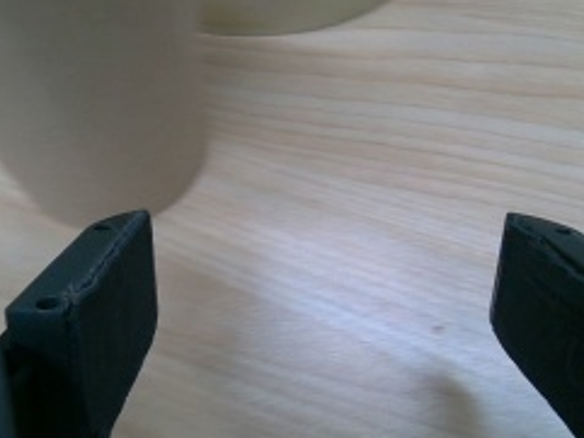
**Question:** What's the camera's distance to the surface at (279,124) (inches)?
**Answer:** 6.4 inches

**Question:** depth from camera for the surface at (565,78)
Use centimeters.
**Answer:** 17.1 centimeters

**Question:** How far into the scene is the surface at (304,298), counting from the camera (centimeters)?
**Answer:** 12.8 centimeters

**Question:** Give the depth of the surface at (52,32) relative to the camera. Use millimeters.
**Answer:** 91 millimeters

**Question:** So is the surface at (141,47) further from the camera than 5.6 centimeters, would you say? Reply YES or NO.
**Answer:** YES

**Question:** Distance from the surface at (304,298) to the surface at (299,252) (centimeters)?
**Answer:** 1.3 centimeters

